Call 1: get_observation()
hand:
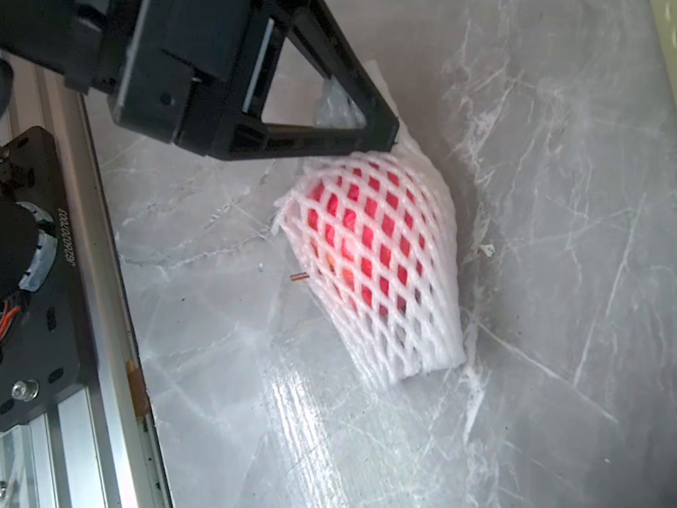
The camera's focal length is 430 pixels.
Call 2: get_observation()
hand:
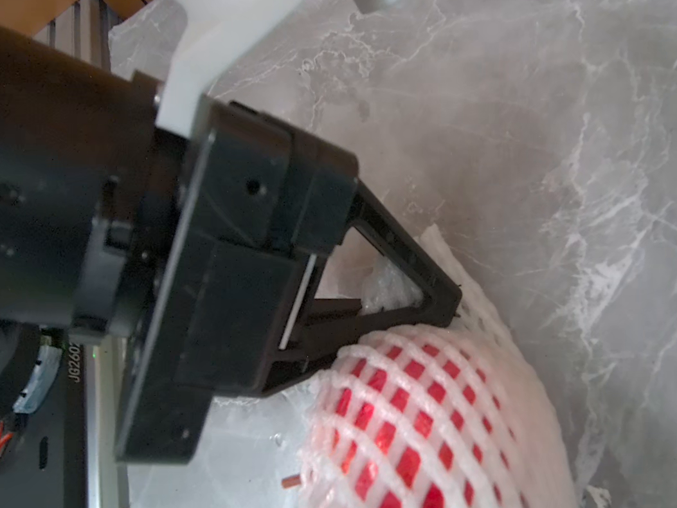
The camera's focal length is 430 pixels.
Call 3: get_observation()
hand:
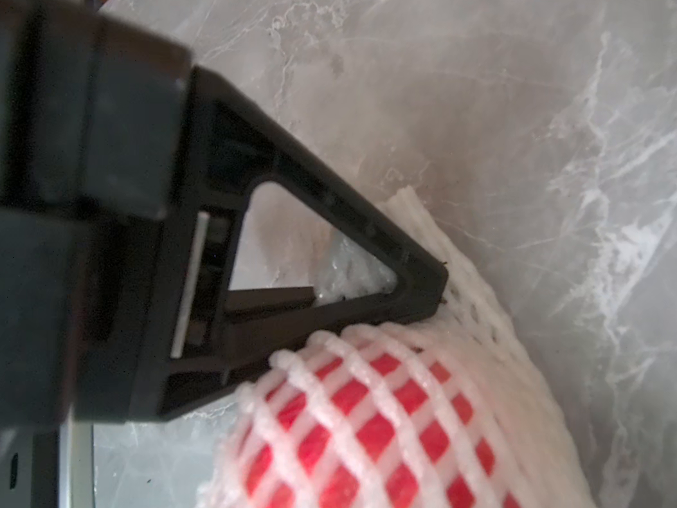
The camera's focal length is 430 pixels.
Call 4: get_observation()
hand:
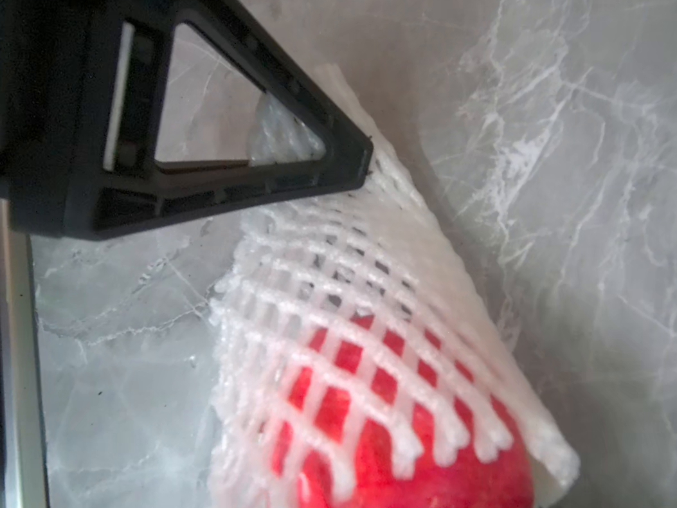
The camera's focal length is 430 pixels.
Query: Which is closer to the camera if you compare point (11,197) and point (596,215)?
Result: Point (11,197) is closer to the camera.
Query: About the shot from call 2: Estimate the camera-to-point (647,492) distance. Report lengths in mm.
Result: Looks like 118 mm.
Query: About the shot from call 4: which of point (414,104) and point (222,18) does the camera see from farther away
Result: I think point (414,104).
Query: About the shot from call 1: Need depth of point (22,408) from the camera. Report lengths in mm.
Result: About 274 mm from the camera.
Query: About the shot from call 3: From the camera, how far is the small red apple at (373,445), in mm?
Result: About 79 mm from the camera.
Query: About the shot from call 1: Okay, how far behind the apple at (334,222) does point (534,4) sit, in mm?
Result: My estimate is 63 mm.
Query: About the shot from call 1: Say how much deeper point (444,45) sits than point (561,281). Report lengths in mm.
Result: Looks like 75 mm.
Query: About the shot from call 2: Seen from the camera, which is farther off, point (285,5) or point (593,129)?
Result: That's point (593,129).
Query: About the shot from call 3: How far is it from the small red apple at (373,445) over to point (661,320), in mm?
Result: roughly 83 mm
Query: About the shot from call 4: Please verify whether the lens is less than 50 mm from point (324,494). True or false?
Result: false
